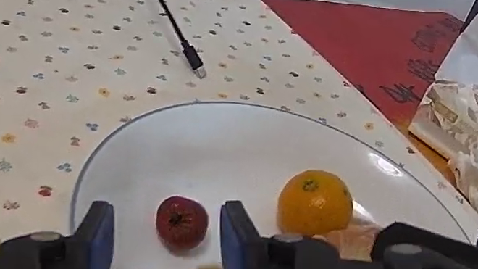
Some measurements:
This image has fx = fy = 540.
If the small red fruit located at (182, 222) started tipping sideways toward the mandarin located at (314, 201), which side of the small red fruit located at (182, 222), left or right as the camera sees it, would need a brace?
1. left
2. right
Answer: 2. right
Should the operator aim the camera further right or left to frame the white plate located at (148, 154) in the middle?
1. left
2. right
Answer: 1. left
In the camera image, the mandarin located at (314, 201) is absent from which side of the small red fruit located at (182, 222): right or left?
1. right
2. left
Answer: 2. left
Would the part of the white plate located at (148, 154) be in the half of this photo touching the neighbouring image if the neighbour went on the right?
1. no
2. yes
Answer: 1. no
